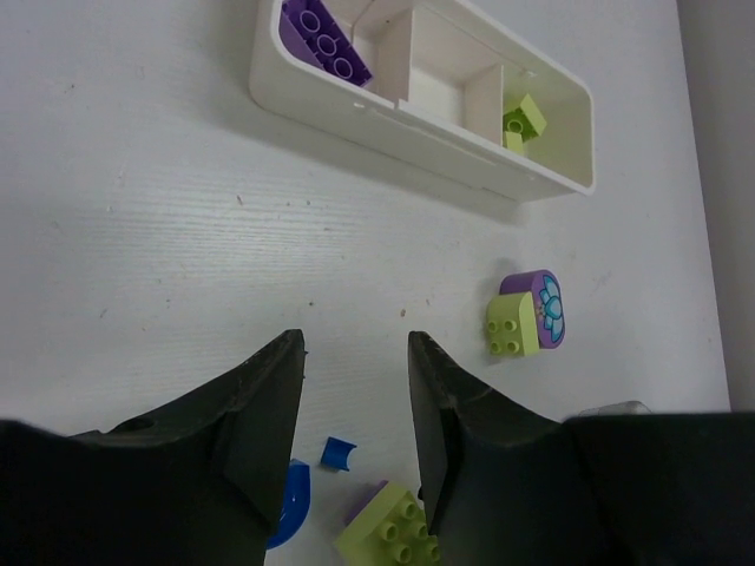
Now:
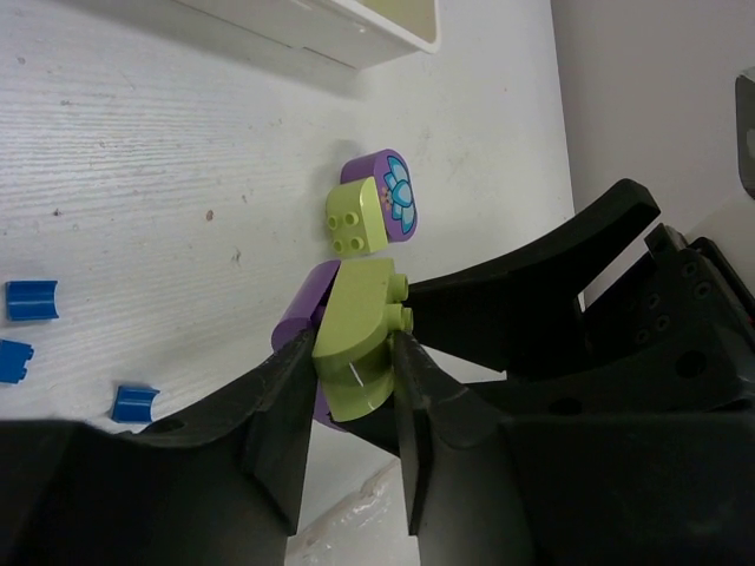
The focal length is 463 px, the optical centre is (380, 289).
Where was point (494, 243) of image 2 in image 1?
[634, 358]
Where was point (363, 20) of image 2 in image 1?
[536, 173]
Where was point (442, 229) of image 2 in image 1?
[584, 340]
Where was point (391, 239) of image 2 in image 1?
[542, 346]
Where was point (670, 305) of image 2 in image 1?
out of view
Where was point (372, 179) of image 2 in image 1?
[529, 294]
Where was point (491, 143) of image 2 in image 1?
[633, 263]
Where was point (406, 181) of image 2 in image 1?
[557, 296]
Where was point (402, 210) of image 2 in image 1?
[553, 321]
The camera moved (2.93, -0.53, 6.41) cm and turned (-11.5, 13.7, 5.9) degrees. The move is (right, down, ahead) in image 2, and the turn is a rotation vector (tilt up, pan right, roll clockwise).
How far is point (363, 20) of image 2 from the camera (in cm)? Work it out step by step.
Same point in image 1: (536, 173)
Lens distortion: small
Without the rotation = (536, 173) rotated by (11.5, -13.7, -5.9) degrees = (409, 65)
Disparity in x = 409 − 363 = 46 px
Pixels from centre = 409 − 380 = 29 px
Depth = (focal length × move right − pixels from centre × move ahead) ÷ disparity = (463 × 2.93 − 29 × 6.41) ÷ 46 = (1356.59 − 185.89) ÷ 46 = 1170.7 ÷ 46 = 25.4 cm
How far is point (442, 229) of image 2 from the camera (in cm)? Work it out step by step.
Same point in image 1: (584, 340)
Lens distortion: small
Without the rotation = (584, 340) rotated by (11.5, -13.7, -5.9) degrees = (462, 232)
Disparity in x = 462 − 442 = 20 px
Pixels from centre = 462 − 380 = 82 px
Depth = (focal length × move right − pixels from centre × move ahead) ÷ disparity = (463 × 2.93 − 82 × 6.41) ÷ 20 = (1356.59 − 525.62) ÷ 20 = 830.97 ÷ 20 = 41.5 cm
